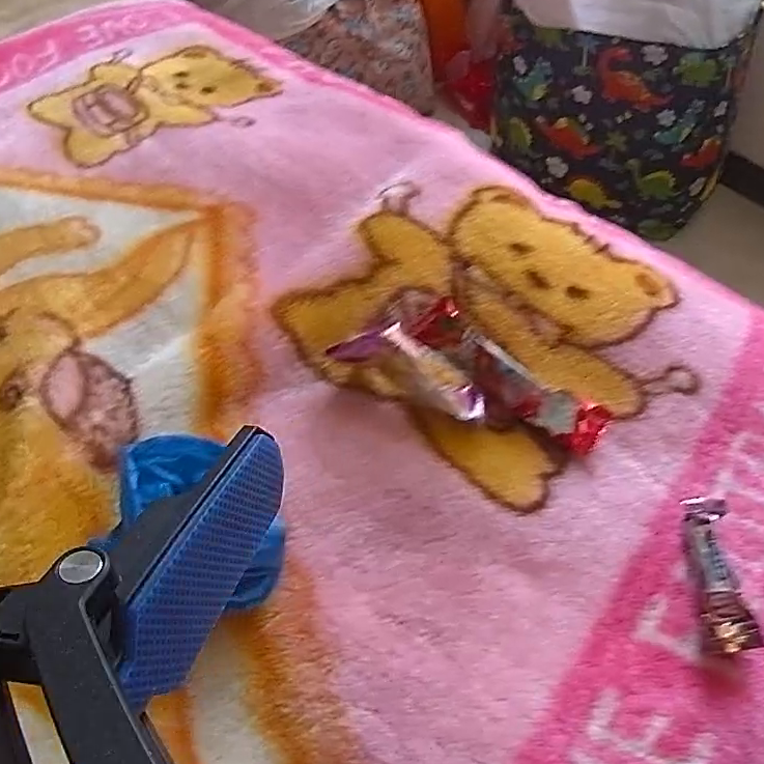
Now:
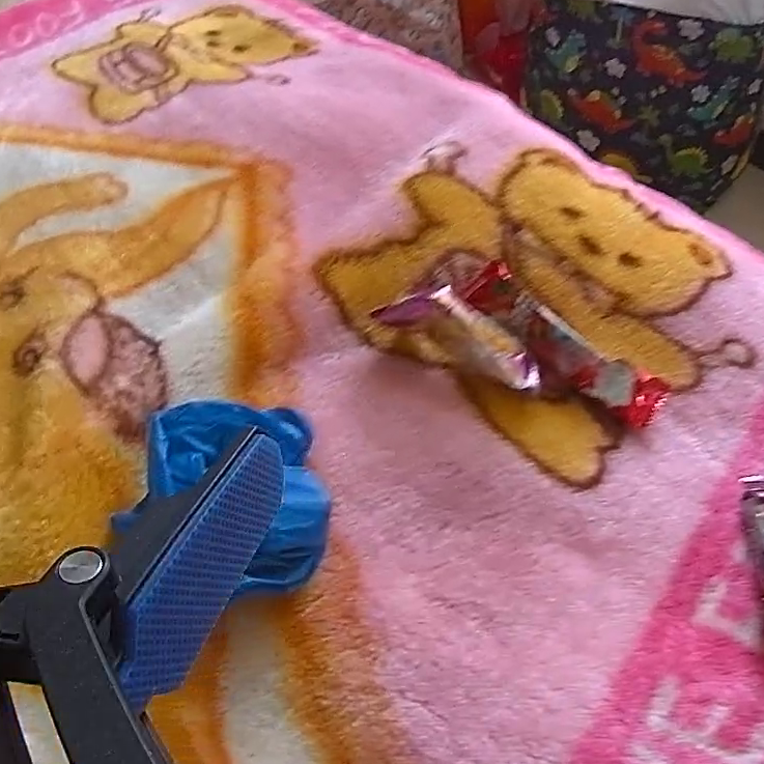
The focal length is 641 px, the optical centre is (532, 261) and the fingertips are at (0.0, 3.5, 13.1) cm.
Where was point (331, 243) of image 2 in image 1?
[289, 283]
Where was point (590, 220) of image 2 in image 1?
[538, 254]
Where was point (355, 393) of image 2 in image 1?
[311, 426]
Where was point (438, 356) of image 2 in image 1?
[390, 389]
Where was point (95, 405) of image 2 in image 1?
[73, 439]
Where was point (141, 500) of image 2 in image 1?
[115, 527]
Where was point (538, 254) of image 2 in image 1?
[486, 289]
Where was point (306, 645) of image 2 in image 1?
[267, 657]
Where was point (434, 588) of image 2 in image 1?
[385, 605]
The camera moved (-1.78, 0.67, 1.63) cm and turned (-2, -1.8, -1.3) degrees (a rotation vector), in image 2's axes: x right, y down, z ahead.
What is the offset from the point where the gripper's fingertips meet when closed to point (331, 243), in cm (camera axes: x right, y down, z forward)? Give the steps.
In image 1: (289, 283)
Lens distortion: too large to triangulate
Depth by eye: about 30.7 cm
Right of the camera: about -10.0 cm
Down from the camera: about -0.9 cm
From the fingertips = (right, down, depth) - fingertips = (-10.0, -0.9, 30.7) - (0.0, 3.5, 13.1) = (-10.0, -4.4, 17.6) cm
Between the fingers? no
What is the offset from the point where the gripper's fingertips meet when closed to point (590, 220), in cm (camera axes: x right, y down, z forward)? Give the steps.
In image 1: (538, 254)
Lens distortion: small
With the camera's turn undone = (538, 254) rotated by (2, 1.8, 1.3) degrees = (559, 232)
Parallax in x = 559 - 590 = -31 px
Pixels from centre = 559 - 532 = 27 px
Depth = (focal length * move right - pixels from centre * move ahead) / parallax = (641 * (-1.78) - 27 * 1.63) / (-31) = (-1140.98 - 44.01) / (-31) = -1184.99 / (-31) = 38.2 cm
Right of the camera = (x - centre x) * depth / focal length = (590 - 532) * 38.2 / 641 = 3.5 cm
Down from the camera = (y - centre y) * depth / focal length = (220 - 261) * 38.2 / 641 = -2.4 cm
From the fingertips = (right, down, depth) - fingertips = (3.5, -2.4, 38.2) - (0.0, 3.5, 13.1) = (3.5, -5.9, 25.1) cm
Between the fingers? no
